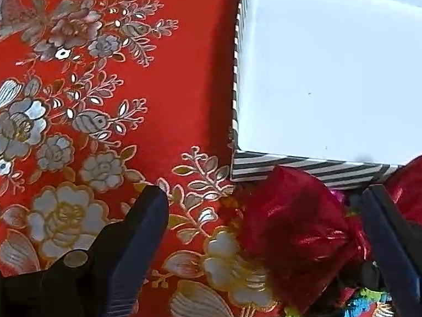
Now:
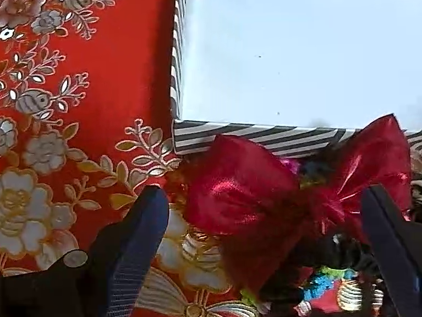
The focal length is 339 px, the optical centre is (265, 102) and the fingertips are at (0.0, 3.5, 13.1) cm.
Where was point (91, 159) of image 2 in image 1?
[147, 180]
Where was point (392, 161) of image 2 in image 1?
out of view
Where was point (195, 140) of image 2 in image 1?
[252, 169]
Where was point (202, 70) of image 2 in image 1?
[257, 103]
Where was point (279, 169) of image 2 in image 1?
[329, 200]
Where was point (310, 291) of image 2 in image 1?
[348, 312]
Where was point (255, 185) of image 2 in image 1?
[305, 213]
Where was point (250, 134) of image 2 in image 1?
[304, 166]
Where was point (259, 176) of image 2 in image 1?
[310, 205]
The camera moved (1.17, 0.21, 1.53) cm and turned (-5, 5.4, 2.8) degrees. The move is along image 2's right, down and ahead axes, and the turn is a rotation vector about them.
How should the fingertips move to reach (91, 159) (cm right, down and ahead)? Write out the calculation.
Same point in image 1: (147, 180)
Lens distortion: too large to triangulate
Depth ≈ 16.5 cm
Right of the camera ≈ -9.5 cm
Down from the camera ≈ 3.1 cm
From the fingertips = (right, down, depth) - fingertips = (-9.5, 3.1, 16.5) - (0.0, 3.5, 13.1) = (-9.5, -0.4, 3.4) cm
Between the fingers? no
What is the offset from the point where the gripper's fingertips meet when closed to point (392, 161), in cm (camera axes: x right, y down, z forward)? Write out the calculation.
Same point in image 1: out of view, so can't triangulate
Depth ≈ 15.1 cm
Right of the camera ≈ 6.0 cm
Down from the camera ≈ 2.8 cm
From the fingertips = (right, down, depth) - fingertips = (6.0, 2.8, 15.1) - (0.0, 3.5, 13.1) = (6.0, -0.7, 2.0) cm
Between the fingers? no
